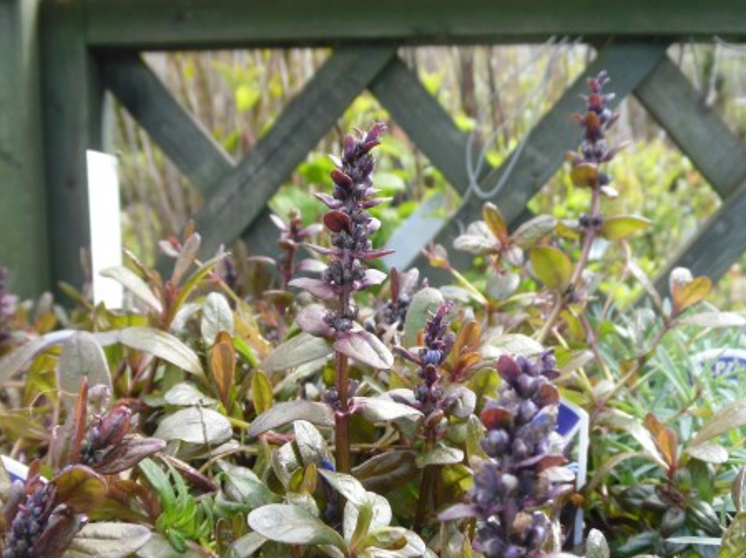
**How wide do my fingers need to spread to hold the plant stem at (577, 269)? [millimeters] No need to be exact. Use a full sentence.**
From the image, the width of the plant stem at (577, 269) is estimated at 4 mm.

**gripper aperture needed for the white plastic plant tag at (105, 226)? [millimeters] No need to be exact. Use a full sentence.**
The width across the white plastic plant tag at (105, 226) works out to 15 mm.

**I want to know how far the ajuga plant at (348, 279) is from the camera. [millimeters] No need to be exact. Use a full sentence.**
The z-distance from the camera to the ajuga plant at (348, 279) is 465 mm.

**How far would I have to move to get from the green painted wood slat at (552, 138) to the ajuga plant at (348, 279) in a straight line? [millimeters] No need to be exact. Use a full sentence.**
A string stretched from the green painted wood slat at (552, 138) to the ajuga plant at (348, 279) would measure 438 mm.

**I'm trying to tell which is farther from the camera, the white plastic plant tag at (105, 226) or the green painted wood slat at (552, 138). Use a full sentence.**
Of the white plastic plant tag at (105, 226) and the green painted wood slat at (552, 138), the more remote from the camera is the green painted wood slat.

